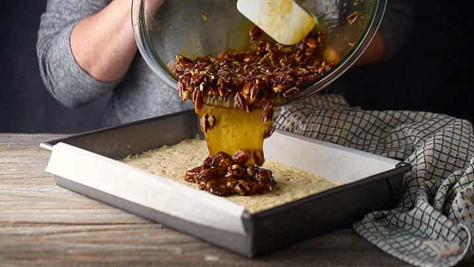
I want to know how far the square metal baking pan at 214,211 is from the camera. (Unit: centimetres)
72 centimetres

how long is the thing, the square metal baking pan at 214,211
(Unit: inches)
11 inches

